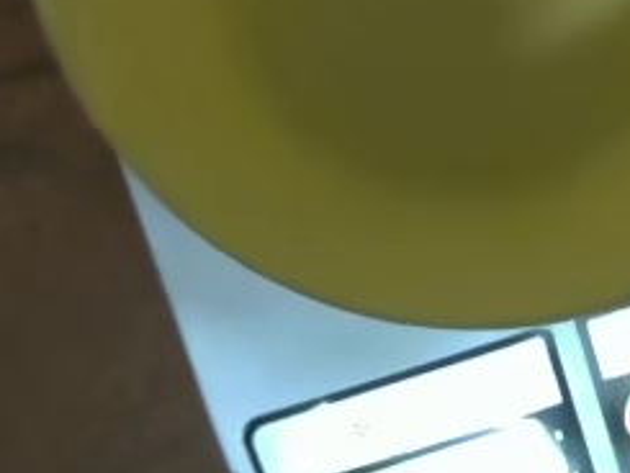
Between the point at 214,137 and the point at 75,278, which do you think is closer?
the point at 214,137

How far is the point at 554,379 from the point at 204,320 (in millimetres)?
73

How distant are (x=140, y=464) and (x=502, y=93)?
0.402ft

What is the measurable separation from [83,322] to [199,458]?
42 millimetres

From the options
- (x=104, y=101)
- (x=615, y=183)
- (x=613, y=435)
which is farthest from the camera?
(x=613, y=435)

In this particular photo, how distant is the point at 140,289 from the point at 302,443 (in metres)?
0.055

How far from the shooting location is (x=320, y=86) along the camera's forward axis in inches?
5.92

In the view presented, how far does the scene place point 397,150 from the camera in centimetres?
14.7

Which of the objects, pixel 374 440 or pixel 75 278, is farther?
pixel 75 278

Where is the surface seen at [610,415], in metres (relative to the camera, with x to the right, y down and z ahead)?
(0.062, 0.037, 0.167)

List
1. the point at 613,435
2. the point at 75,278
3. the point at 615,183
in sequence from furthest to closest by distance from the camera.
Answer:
the point at 75,278
the point at 613,435
the point at 615,183

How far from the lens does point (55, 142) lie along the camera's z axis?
203mm

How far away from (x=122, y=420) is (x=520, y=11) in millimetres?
130

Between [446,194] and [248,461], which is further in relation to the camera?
[248,461]

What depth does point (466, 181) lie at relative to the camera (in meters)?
0.144

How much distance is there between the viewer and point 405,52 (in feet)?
0.490

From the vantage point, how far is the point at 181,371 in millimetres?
200

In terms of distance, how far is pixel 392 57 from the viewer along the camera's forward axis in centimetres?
14.9

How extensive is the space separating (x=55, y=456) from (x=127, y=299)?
0.042 m

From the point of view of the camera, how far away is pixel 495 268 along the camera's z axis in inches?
4.77

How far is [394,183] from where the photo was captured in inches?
5.70

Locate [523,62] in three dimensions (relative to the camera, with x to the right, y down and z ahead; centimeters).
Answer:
(3.7, -3.1, 14.6)

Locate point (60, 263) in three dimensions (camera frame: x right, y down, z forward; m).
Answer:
(-0.059, 0.006, 0.204)
